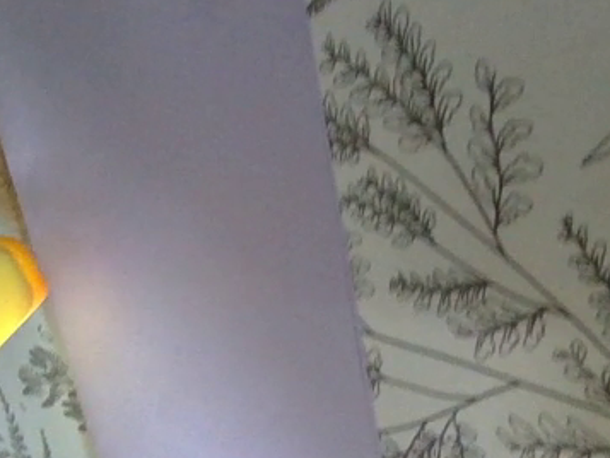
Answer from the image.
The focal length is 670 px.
**Question:** Is it more than 11 in from the camera to the point at (120, 322)?
**Answer:** Nope.

**Question:** Guess how far the point at (151, 108) is from the lens. I need it in inches. Leave out the unit.
**Answer:** 5.4

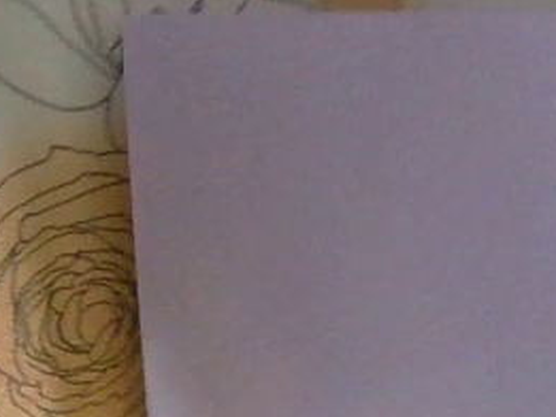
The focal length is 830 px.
**Question:** Is it more than 5 in from the camera to the point at (150, 98)?
**Answer:** Nope.

**Question:** Guess how far the point at (92, 177) is from the lens. I need it in inches. Leave out the unit.
**Answer:** 3.6

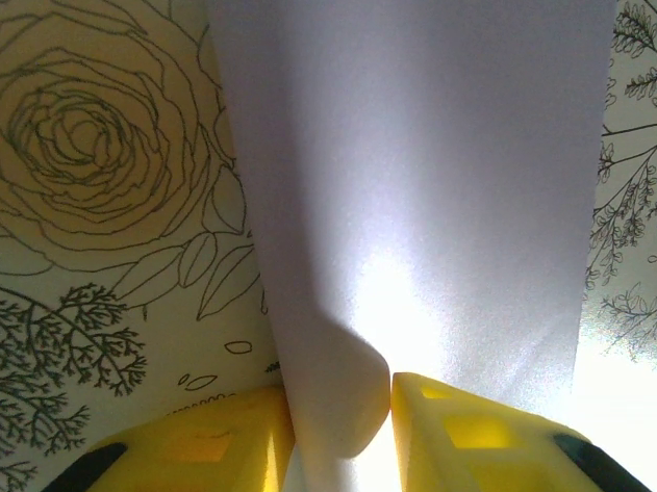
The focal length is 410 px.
**Question:** Is it more than 8 in from the camera to the point at (579, 29)?
**Answer:** Nope.

**Question:** Guess how far the point at (388, 26) is from the lens. I need it in inches. Leave out the unit.
**Answer:** 2.9

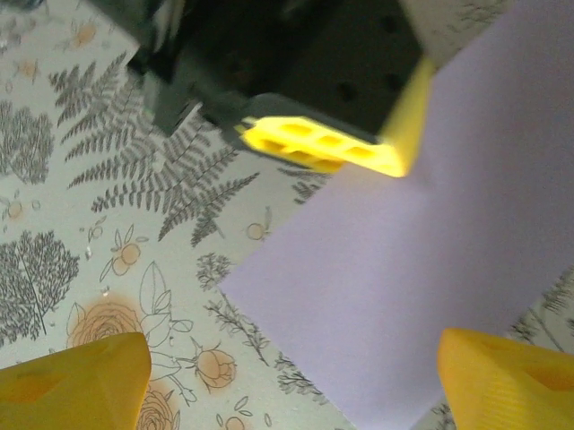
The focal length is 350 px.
**Question:** Is it more than 3.6 in from the camera to the point at (296, 408)?
**Answer:** Yep.

**Question:** Guess how far the point at (39, 416) is from the lens. I need it in inches. Leave out the unit.
**Answer:** 2.2

